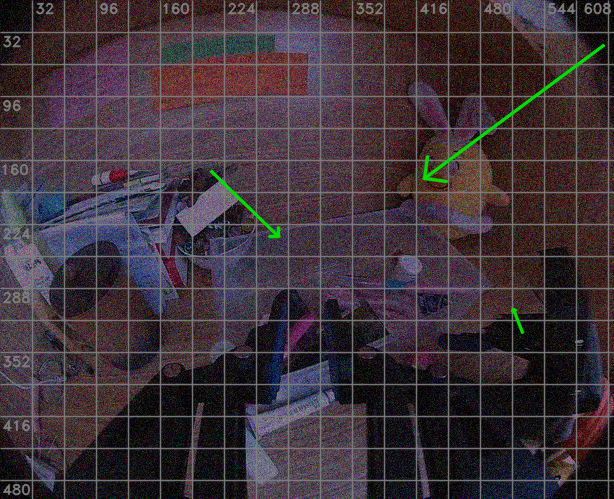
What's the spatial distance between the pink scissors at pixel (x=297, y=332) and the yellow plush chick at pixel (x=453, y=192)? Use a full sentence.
distance from the pink scissors at pixel (x=297, y=332) to the yellow plush chick at pixel (x=453, y=192) is roughly 0.305 m
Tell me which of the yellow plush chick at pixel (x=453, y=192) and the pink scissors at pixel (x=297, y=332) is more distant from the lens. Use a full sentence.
Of the yellow plush chick at pixel (x=453, y=192) and the pink scissors at pixel (x=297, y=332), the one with the larger depth is the yellow plush chick.
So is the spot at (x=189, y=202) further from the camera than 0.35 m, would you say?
No.
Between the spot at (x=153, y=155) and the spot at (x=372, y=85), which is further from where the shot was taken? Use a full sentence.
Out of the spot at (x=372, y=85) and the spot at (x=153, y=155), the one further from the camera is the spot at (x=372, y=85).
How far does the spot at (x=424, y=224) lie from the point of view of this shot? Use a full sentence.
The spot at (x=424, y=224) appears at a camera distance of 0.275 m.
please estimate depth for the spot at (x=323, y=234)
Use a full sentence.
The camera is separated from the spot at (x=323, y=234) by 0.278 m.
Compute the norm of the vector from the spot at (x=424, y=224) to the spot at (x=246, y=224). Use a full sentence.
The 3D distance between the spot at (x=424, y=224) and the spot at (x=246, y=224) comes to 0.227 m.
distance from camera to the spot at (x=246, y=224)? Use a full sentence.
Along the camera's viewing axis, the spot at (x=246, y=224) is 0.291 m out.
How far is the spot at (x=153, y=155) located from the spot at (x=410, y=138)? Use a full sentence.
The Euclidean distance from the spot at (x=153, y=155) to the spot at (x=410, y=138) measures 0.426 m.
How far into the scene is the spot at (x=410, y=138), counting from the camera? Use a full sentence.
The camera depth at the spot at (x=410, y=138) is 0.374 m.
